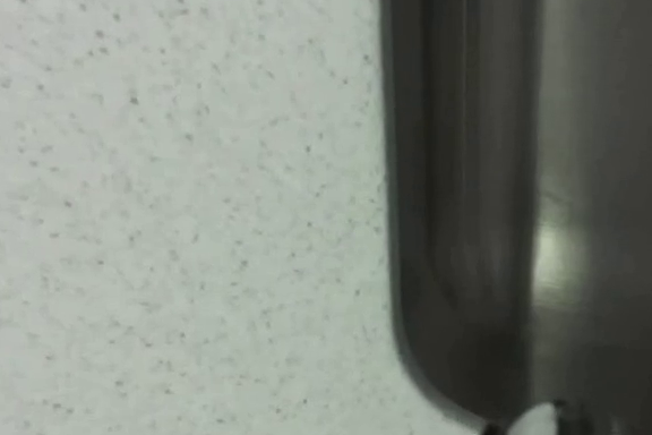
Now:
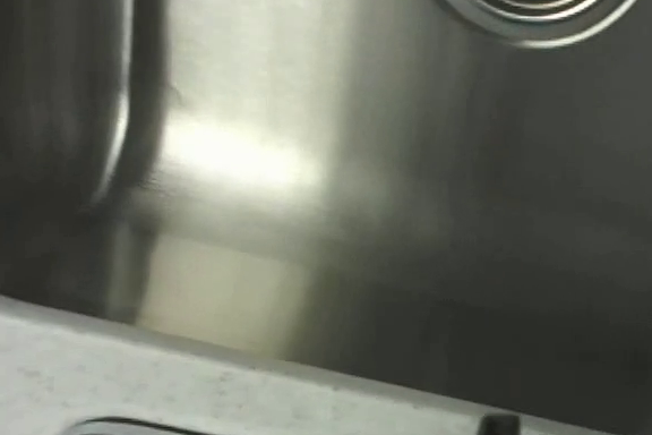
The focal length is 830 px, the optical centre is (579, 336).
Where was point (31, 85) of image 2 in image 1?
[465, 227]
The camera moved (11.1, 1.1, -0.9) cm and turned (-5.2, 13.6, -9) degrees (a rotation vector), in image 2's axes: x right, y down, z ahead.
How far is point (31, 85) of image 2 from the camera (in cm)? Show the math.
In image 1: (465, 227)
Lens distortion: small
Corrected for the turn = (465, 227) rotated by (5.2, -13.6, 9) degrees = (277, 106)
Disparity in x = 277 - 31 = 246 px
Pixels from centre = 277 - 579 = -302 px
Depth = (focal length * move right - pixels from centre * move ahead) / disparity = (830 * 11.1 - (-302) * (-0.9)) / 246 = (9213 - 271.8) / 246 = 8941.2 / 246 = 36.3 cm
